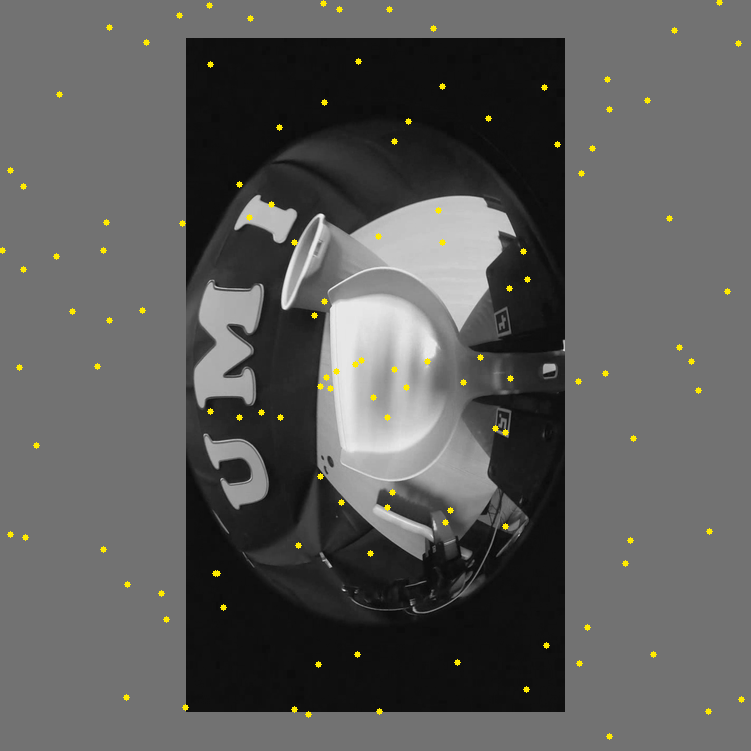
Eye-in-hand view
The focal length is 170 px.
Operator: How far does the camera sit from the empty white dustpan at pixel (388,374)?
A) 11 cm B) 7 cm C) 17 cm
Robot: C) 17 cm
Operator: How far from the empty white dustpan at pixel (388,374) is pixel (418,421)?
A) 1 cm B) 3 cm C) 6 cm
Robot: C) 6 cm
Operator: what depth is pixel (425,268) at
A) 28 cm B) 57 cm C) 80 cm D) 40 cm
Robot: A) 28 cm
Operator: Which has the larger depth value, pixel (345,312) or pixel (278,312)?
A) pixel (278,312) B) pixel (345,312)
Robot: A) pixel (278,312)
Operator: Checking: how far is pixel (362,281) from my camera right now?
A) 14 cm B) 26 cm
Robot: A) 14 cm
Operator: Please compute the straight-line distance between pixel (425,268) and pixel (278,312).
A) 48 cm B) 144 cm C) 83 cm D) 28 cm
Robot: A) 48 cm
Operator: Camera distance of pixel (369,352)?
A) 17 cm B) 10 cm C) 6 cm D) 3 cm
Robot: A) 17 cm
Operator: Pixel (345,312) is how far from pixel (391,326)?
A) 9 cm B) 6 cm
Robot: B) 6 cm
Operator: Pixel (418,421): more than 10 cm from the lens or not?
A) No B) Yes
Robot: B) Yes
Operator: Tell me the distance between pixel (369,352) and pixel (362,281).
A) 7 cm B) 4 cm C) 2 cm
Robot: A) 7 cm
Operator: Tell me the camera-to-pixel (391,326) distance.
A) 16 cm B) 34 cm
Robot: A) 16 cm
